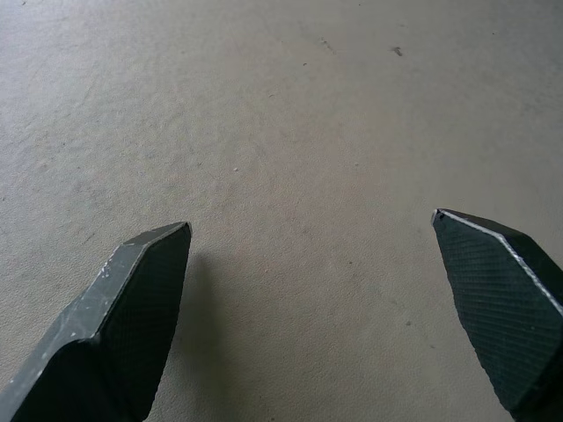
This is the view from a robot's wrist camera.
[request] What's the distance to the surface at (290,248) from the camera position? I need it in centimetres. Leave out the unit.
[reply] 11.2
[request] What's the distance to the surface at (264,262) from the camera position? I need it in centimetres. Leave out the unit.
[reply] 10.8
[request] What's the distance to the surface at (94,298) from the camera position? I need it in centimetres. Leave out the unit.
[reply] 6.2
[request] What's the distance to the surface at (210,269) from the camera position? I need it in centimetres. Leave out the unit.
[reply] 10.6
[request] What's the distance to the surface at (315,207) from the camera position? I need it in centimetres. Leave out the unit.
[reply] 12.1
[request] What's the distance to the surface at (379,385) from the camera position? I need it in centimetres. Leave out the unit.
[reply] 9.1
